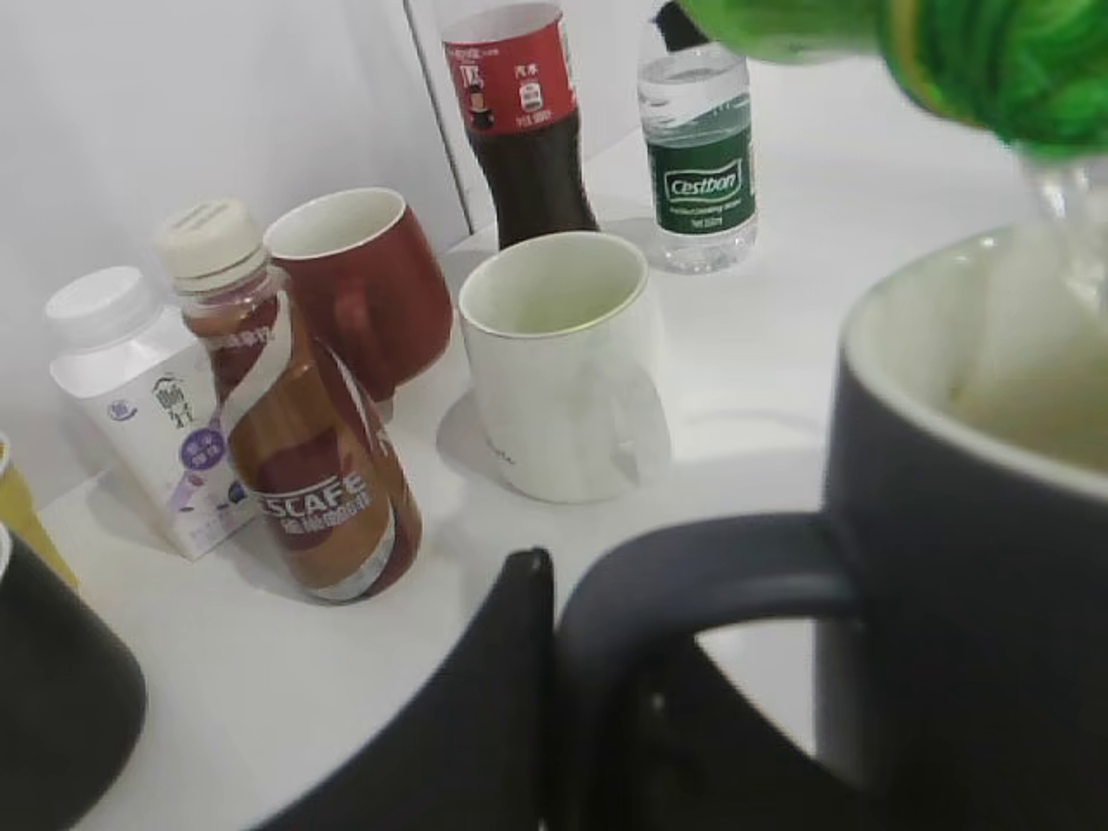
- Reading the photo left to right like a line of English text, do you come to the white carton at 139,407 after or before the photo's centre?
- Before
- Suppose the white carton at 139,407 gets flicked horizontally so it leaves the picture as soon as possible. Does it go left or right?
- Left
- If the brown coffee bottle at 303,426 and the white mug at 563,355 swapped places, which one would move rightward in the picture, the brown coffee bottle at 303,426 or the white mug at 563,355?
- The brown coffee bottle
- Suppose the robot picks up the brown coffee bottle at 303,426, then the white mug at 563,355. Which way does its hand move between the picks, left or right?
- Right
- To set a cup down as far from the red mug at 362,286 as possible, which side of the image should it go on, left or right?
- Right
